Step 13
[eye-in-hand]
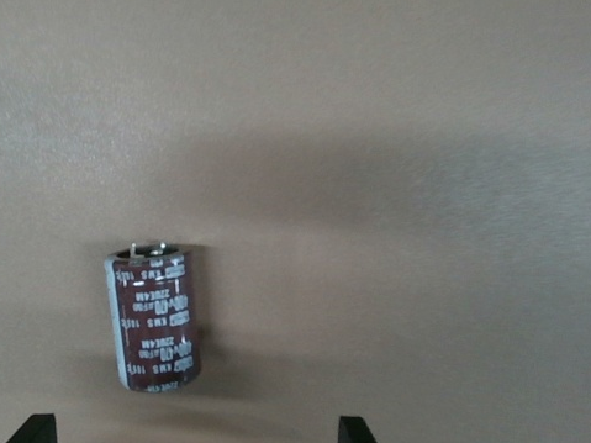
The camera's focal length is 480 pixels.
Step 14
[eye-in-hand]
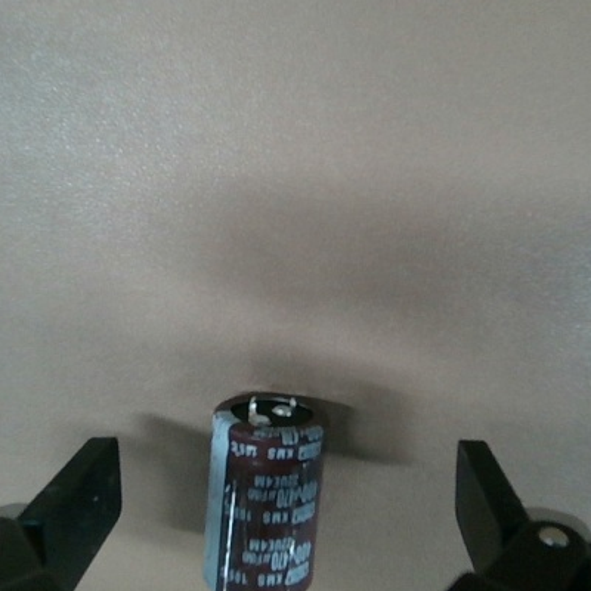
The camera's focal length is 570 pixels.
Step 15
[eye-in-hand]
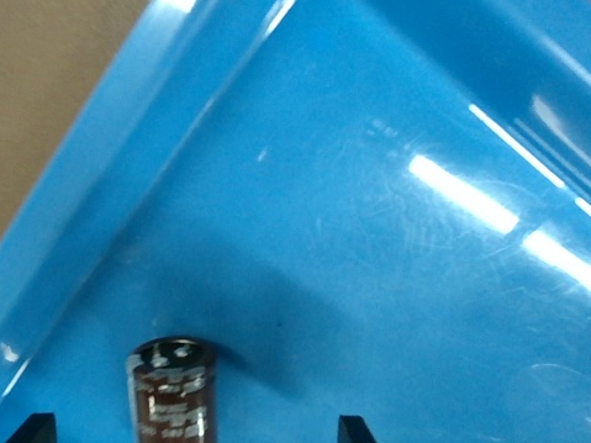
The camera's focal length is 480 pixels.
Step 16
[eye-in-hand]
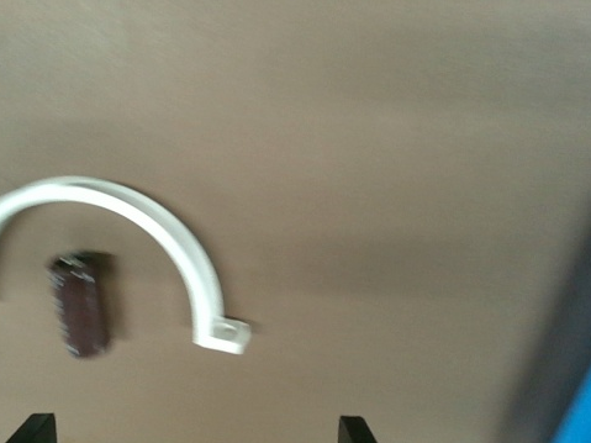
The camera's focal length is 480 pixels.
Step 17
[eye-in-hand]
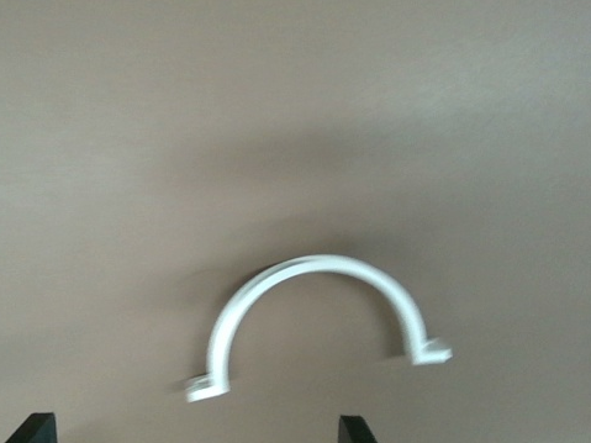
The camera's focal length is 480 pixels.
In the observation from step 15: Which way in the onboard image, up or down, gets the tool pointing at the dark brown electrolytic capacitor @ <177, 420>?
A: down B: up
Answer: B
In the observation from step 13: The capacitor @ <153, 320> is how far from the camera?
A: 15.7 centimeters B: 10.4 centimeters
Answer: A
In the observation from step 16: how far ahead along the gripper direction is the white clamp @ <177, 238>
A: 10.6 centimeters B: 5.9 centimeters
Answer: A
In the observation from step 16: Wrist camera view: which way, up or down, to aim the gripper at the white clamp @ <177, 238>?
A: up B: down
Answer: A
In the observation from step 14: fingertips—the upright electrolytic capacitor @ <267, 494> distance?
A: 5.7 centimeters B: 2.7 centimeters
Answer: B
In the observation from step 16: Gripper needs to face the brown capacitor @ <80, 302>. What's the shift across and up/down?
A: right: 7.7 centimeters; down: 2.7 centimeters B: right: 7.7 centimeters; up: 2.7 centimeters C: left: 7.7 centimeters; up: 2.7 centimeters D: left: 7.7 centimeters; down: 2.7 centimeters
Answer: C
